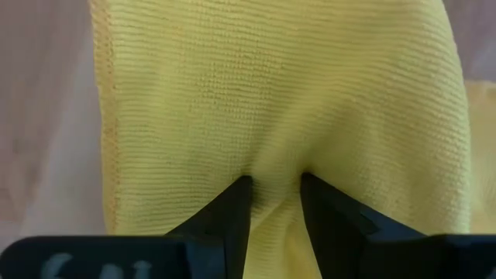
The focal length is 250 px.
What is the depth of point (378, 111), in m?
0.088
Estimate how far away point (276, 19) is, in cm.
8.6
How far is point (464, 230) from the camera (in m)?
0.091
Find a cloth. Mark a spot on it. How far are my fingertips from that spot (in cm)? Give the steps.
Where the fingertips would meet: pixel (273, 186), depth ≈ 11.0 cm
Cloth: pixel (271, 116), depth ≈ 9.7 cm
Forward = object depth - fingertip depth = 9.7 - 11.0 = -1.3 cm
Right of the fingertips ≈ -0.2 cm
Down from the fingertips ≈ -2.9 cm
Total distance = √(forward² + right² + down²) = √((-1.3)² + (-0.2)² + (-2.9)²) = 3.2 cm
